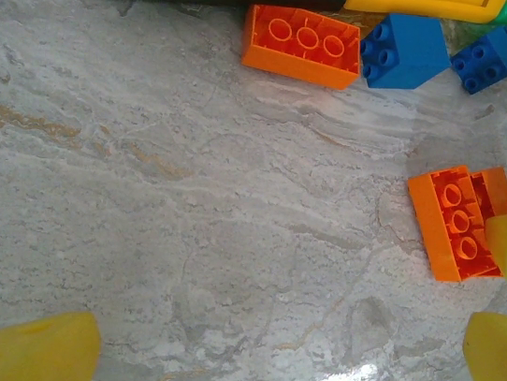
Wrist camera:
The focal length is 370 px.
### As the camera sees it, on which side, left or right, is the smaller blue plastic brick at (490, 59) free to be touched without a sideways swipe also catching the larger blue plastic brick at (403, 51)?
Right

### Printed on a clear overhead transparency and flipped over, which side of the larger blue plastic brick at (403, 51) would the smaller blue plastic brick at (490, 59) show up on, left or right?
Left

